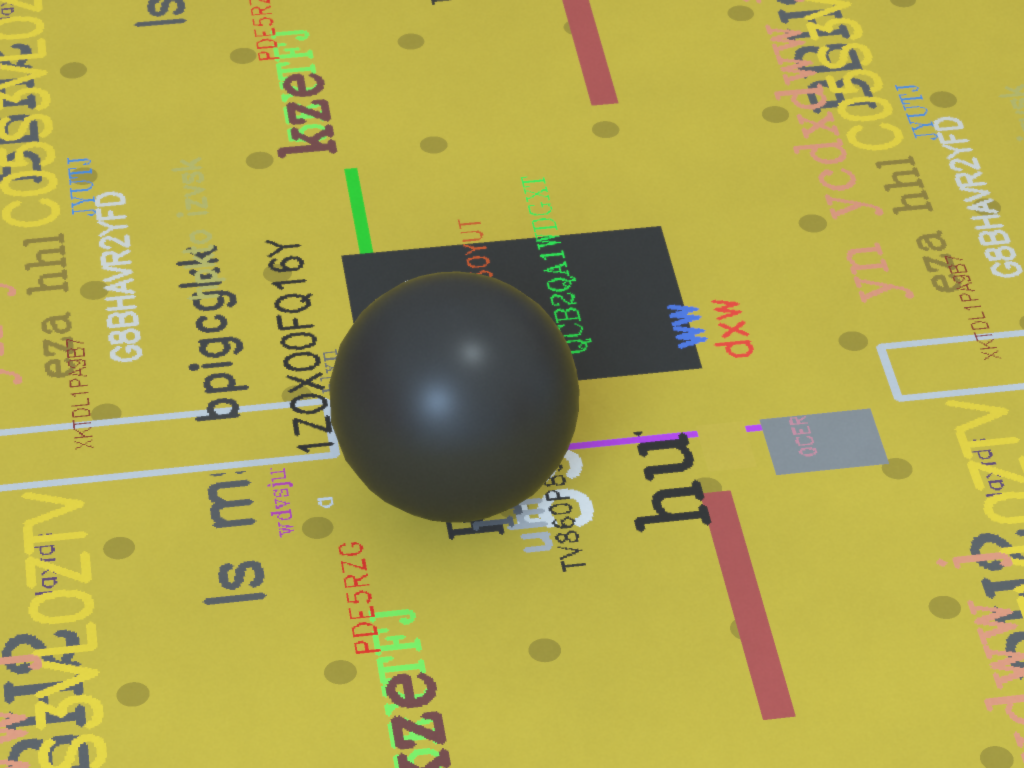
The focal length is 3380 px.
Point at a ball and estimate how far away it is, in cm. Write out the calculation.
Pixel: (454, 397)
Edge pixels: (454, 272), (454, 522)
Span in pixels = 522 - 272 = 250 px
Physical span ≈ 4.2 cm
Depth = focal length · physical span / span in pixels = 3380 · 4.2 / 250 = 56.8 cm
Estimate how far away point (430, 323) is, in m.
0.561
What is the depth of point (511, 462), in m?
0.562
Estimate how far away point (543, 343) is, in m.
0.566
